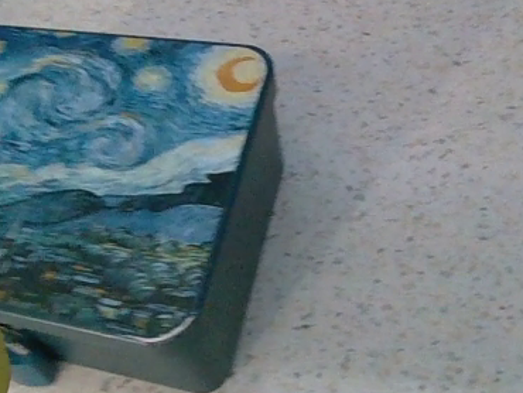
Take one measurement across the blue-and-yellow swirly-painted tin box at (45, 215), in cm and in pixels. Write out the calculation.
Actual size ≈ 15.2 cm
Endpoints: (32, 382), (60, 31)
Size in the image = √((60 - 32)² + (382 - 31)²) = 352 px
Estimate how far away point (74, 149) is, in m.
0.21
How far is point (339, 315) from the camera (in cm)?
23.9
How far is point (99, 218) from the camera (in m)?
0.19
